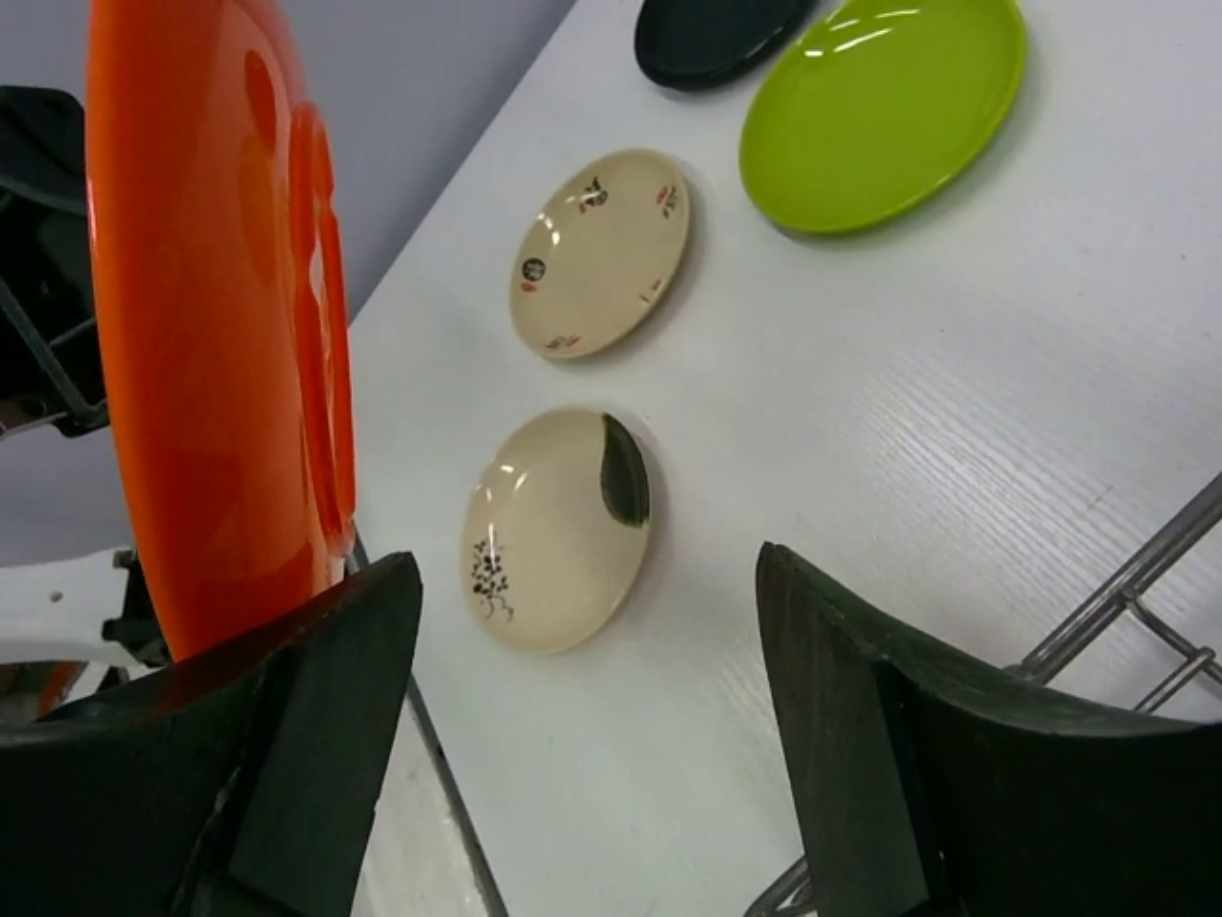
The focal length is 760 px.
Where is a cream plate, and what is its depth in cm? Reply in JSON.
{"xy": [558, 514], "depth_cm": 46.4}
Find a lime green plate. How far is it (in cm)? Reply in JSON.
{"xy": [892, 94], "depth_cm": 39.3}
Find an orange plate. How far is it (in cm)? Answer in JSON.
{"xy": [218, 272], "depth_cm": 9.8}
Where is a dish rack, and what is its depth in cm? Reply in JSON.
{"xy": [1041, 663], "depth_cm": 22.3}
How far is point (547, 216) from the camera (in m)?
0.546
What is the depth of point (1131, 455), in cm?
28.4
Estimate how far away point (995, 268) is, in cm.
33.7
